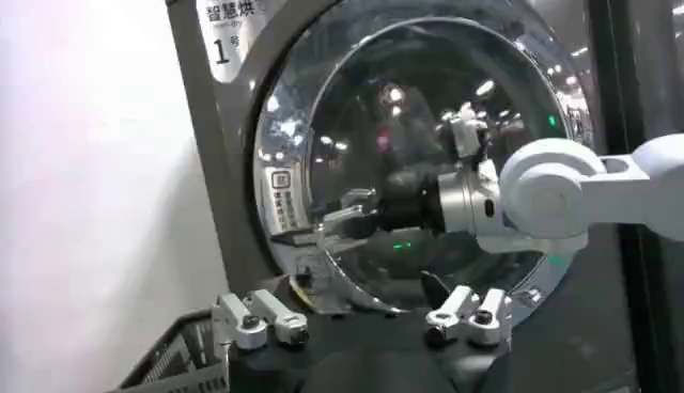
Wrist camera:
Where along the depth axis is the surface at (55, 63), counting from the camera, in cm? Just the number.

116.9

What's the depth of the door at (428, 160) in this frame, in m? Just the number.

0.544

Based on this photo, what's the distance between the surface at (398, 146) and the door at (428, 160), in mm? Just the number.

52

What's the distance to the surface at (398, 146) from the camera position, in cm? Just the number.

53.5

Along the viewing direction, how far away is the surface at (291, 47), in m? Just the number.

0.476

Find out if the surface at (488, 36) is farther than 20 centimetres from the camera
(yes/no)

yes

